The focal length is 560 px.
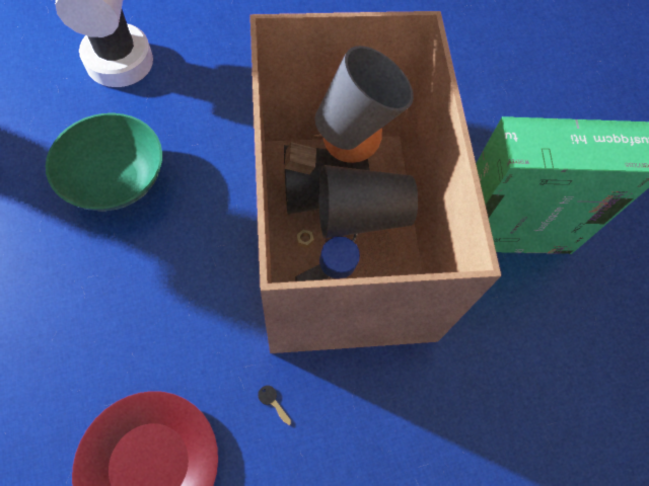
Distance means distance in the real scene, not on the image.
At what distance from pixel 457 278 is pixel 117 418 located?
0.394m

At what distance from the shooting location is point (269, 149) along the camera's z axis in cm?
76.0

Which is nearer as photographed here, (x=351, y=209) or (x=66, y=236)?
(x=351, y=209)

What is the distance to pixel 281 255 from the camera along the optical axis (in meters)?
0.695

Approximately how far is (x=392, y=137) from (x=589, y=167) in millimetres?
301

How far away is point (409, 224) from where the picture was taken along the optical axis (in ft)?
2.001

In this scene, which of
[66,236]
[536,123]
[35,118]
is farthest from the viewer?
[35,118]

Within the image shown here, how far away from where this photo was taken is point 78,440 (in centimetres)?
59.7

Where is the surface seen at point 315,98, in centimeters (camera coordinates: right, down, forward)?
(-1.1, -18.0, 69.1)

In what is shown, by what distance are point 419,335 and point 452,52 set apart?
468mm

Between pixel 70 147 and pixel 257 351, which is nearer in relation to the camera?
pixel 257 351

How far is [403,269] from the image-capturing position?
27.42 inches

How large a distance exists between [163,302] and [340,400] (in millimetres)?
239

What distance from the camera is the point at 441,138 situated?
0.588m

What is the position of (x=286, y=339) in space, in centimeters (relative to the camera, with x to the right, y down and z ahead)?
(-4.1, 10.4, 59.5)

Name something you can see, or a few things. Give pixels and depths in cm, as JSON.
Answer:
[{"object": "cylinder", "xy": [339, 257], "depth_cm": 59.7}, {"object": "cup", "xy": [364, 200], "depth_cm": 57.7}, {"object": "bowl", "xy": [103, 162], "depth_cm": 73.6}, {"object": "block", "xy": [300, 158], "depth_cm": 63.3}]

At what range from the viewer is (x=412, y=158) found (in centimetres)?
71.7

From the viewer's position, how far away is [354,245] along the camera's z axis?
0.603 meters
